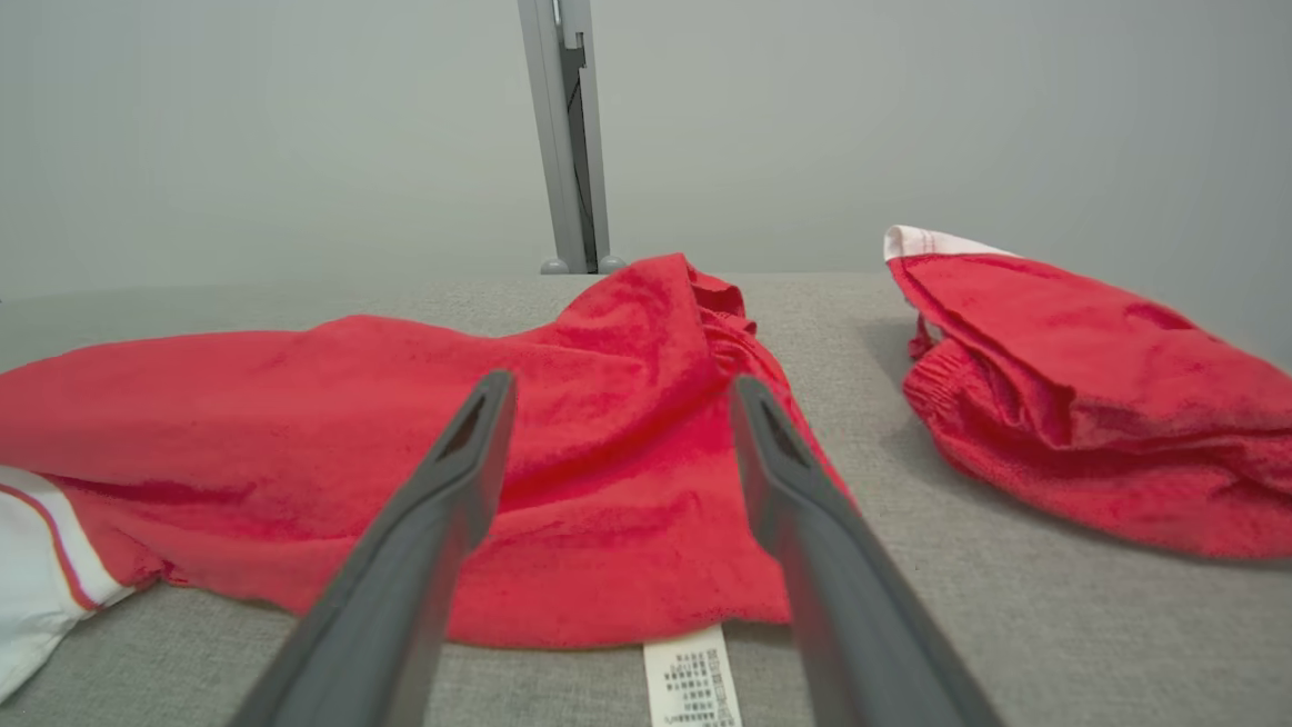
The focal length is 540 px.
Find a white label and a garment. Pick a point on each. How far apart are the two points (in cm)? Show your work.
White label: at (691, 684), depth ≈ 15.8 cm
Garment: at (363, 409), depth ≈ 20.8 cm
Gap across the image ≈ 14.2 cm
Depth gap = 20.8 − 15.8 = 5.0 cm
Total distance = √(gap across the image² + depth gap²) = √(14.2² + 5.0²) = 15.1 cm
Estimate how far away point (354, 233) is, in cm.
71.9
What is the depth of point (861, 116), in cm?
59.0
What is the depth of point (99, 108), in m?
0.654
